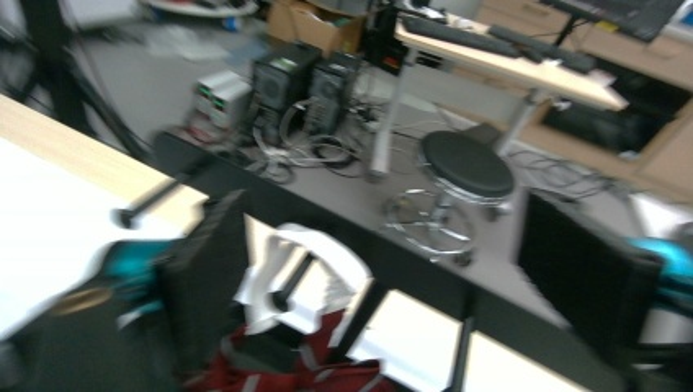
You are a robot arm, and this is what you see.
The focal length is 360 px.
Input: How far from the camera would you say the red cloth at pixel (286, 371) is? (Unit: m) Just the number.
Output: 0.277
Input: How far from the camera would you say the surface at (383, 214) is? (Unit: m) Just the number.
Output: 1.521
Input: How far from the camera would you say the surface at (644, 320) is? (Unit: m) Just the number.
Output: 0.065
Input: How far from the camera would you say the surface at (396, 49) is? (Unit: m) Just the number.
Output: 2.588
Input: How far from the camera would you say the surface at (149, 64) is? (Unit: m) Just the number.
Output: 2.014
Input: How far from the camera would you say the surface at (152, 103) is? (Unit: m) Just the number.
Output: 1.736
